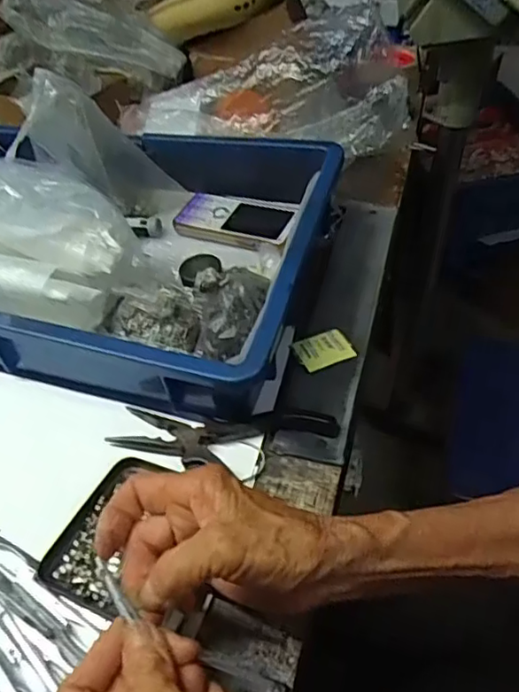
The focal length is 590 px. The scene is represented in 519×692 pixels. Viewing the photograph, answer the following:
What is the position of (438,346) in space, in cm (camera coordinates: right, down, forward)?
(44.7, 0.2, 145.8)

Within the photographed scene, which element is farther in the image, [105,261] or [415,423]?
[415,423]

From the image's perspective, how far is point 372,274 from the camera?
57.1 cm

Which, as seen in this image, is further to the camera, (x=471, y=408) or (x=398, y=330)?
(x=398, y=330)

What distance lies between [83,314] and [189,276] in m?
0.099

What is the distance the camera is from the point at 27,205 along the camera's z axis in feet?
1.508

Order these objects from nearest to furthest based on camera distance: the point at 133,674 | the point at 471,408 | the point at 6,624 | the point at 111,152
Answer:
1. the point at 133,674
2. the point at 6,624
3. the point at 111,152
4. the point at 471,408

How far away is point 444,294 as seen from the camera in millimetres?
1362

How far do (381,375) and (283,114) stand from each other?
3.021 ft

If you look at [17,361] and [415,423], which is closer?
[17,361]

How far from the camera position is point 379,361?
146.1 cm

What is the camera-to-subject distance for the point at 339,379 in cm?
45.8

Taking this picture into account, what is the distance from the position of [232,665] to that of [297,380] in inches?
8.27

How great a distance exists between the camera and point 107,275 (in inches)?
19.17

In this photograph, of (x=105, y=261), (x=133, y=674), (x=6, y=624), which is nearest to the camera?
(x=133, y=674)

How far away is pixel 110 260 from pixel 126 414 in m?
0.129

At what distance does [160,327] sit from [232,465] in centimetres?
12.9

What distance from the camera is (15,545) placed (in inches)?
14.82

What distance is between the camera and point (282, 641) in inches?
12.86

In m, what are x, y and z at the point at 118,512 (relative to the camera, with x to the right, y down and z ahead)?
(-0.073, 0.086, 0.304)

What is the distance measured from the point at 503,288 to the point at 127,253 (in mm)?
1084

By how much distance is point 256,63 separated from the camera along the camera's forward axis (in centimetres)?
66.8

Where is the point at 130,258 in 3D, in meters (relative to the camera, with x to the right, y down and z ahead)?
(-0.110, -0.075, 0.500)
